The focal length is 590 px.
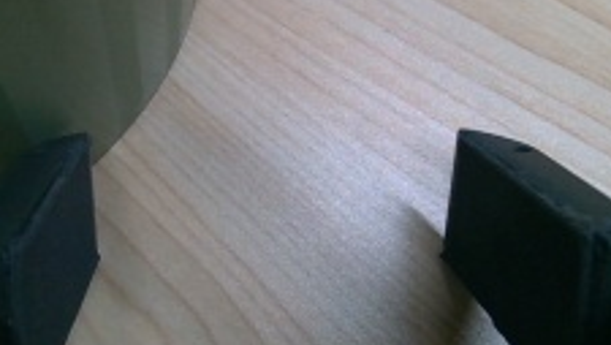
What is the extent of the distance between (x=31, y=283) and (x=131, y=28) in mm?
48

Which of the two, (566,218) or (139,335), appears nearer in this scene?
(566,218)

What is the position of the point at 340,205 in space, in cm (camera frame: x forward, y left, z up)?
(11.3, -0.6, -0.6)

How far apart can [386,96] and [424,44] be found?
0.017 metres

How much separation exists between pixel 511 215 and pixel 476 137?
1.6 cm

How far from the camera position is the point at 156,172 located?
111 mm

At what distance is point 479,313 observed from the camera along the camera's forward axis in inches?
4.21

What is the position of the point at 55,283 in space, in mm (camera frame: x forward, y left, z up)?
(70, 31, -14)

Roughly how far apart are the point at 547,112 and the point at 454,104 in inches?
0.74

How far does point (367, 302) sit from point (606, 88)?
2.81 inches

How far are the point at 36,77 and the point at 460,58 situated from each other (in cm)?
9.1

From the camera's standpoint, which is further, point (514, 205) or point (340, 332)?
point (340, 332)

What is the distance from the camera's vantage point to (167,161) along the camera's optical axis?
0.112m

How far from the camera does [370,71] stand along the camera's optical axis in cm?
12.8

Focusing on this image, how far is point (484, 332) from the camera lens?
4.16 inches

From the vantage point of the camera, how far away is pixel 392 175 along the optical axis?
0.384ft

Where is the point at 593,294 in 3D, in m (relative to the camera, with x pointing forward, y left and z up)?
(0.068, -0.030, -0.013)

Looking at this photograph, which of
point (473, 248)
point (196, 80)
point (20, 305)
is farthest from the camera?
point (196, 80)

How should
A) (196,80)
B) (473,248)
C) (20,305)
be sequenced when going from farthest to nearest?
(196,80) → (473,248) → (20,305)

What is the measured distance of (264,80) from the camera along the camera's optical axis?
0.406 feet

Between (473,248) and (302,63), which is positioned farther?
(302,63)

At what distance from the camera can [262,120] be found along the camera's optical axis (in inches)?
4.69

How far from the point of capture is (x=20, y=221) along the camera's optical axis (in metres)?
0.062
